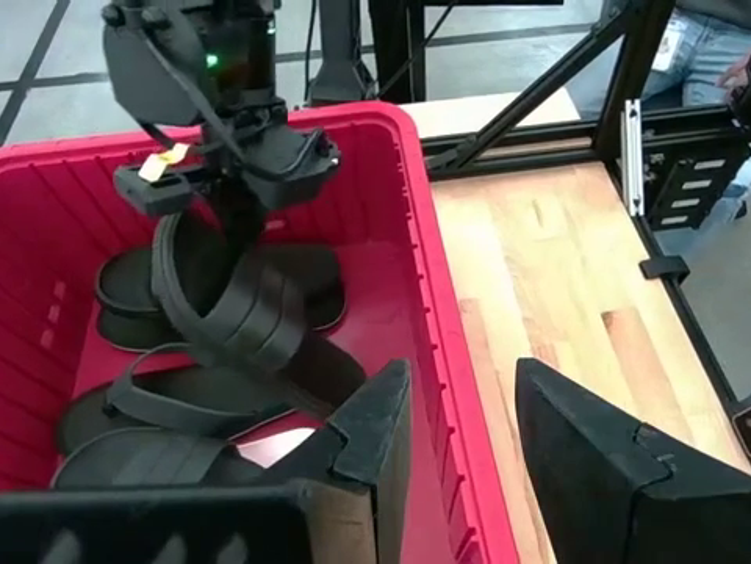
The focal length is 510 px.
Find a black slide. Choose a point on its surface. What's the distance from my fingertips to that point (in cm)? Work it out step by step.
Where the fingertips would meet: at (464, 376), depth ≈ 11.0 cm
Black slide: at (143, 456), depth ≈ 41.5 cm
Ahead = object depth − fingertip depth = 41.5 − 11.0 = 30.5 cm
Right of the fingertips ≈ -23.6 cm
Down from the fingertips ≈ 12.1 cm
Straight-line distance = √(ahead² + right² + down²) = √(30.5² + (-23.6)² + 12.1²) = 40.4 cm
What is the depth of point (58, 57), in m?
2.358
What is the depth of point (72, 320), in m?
0.577
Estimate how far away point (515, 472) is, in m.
0.514
